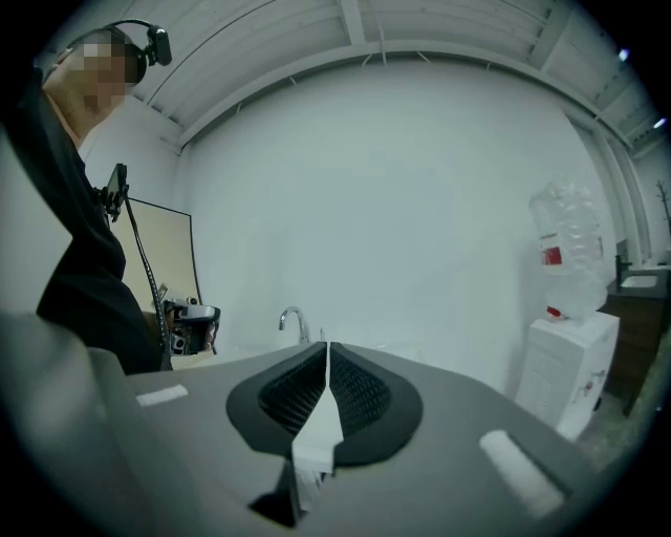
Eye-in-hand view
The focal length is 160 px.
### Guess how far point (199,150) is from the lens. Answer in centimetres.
114.3 cm

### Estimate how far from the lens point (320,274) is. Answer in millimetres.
746 mm

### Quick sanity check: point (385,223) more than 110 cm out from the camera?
nope

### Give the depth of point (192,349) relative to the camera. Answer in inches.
10.0 in

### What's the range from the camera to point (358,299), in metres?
0.695 m

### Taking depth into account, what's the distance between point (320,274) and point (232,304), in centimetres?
60.9 cm

